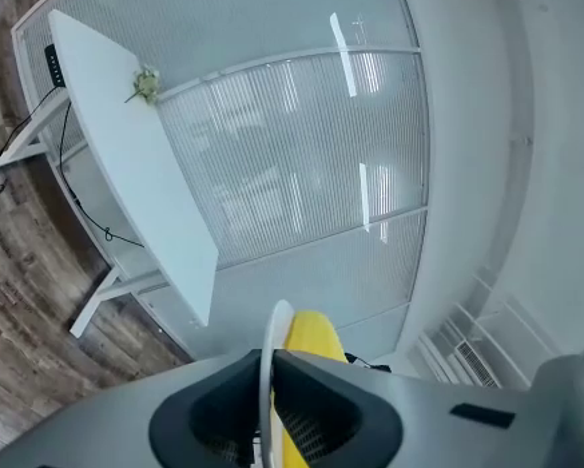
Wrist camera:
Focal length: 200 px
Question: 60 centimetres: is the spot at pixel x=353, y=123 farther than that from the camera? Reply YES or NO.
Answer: YES.

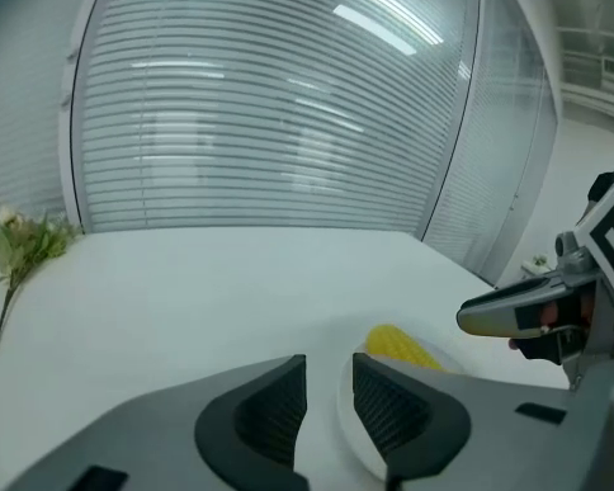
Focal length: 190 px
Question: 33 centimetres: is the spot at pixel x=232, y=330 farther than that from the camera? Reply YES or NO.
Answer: NO.

